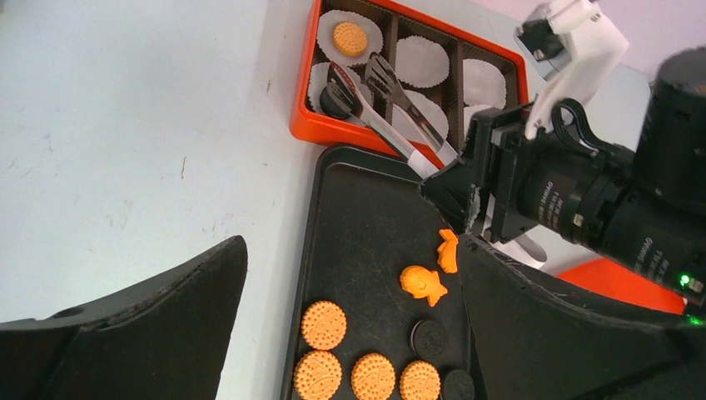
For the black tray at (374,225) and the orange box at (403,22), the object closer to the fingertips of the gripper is the black tray.
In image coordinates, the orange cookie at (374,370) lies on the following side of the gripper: right.
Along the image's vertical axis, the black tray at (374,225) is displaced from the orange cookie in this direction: up.
